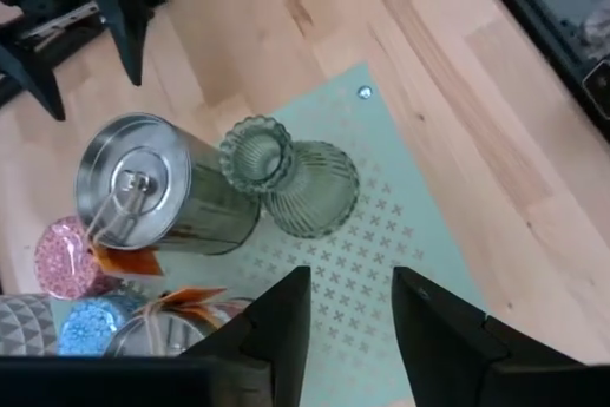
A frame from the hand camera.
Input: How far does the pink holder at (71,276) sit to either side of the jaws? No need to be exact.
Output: 19 centimeters to the left.
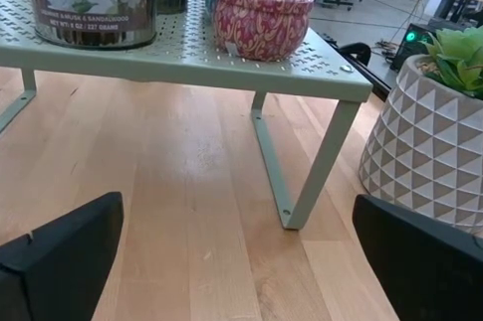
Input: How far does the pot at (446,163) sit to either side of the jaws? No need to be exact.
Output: 18 centimeters to the right.
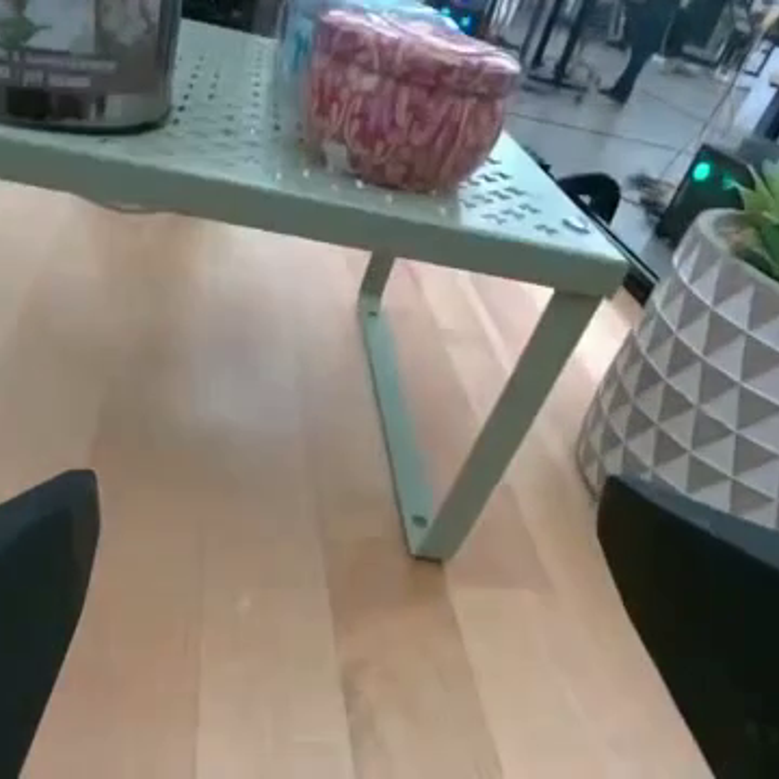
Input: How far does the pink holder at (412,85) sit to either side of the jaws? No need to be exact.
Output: 2 centimeters to the right.
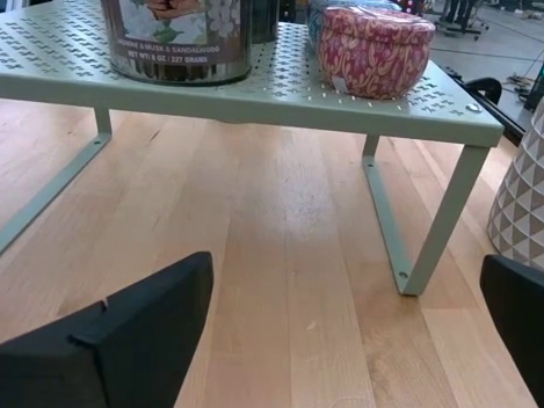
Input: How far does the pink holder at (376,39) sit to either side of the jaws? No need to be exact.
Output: 2 centimeters to the right.
